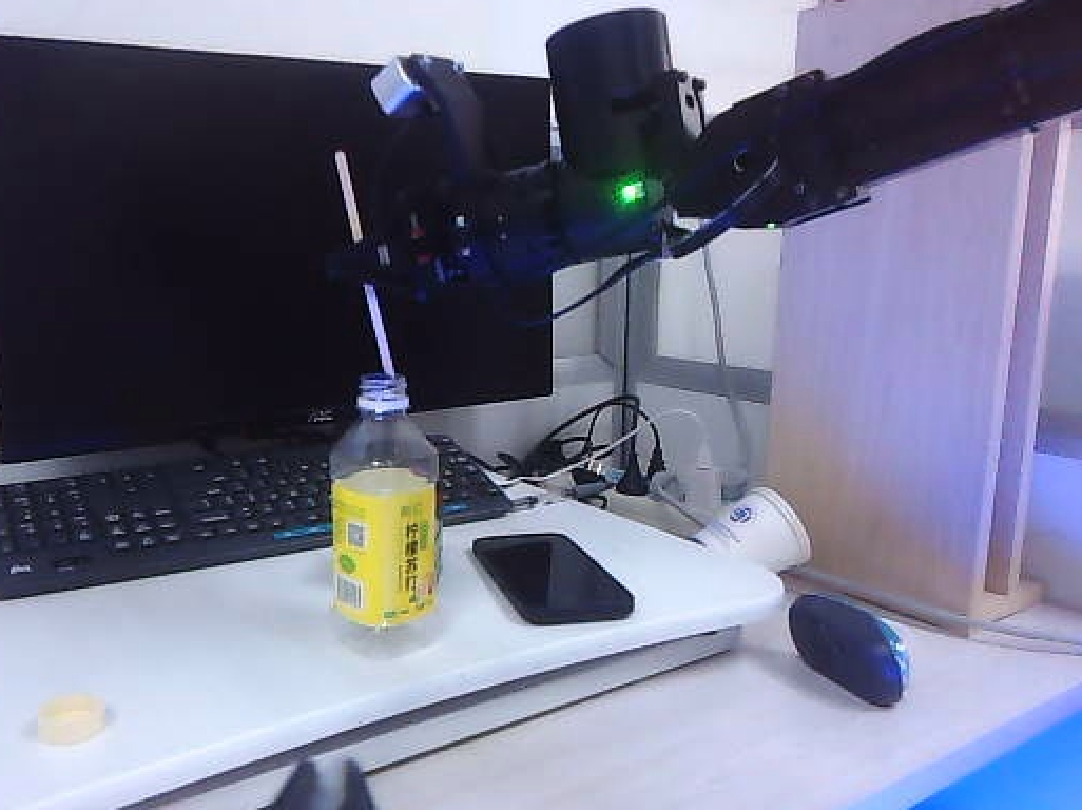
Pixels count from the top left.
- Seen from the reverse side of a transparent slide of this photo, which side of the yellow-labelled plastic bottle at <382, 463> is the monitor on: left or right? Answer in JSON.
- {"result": "right"}
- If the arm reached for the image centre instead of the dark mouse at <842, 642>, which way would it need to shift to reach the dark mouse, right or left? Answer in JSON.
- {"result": "right"}
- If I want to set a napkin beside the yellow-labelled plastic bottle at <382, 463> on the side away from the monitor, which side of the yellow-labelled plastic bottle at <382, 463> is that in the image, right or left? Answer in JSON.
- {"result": "right"}
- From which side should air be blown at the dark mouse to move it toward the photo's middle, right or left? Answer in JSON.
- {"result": "right"}
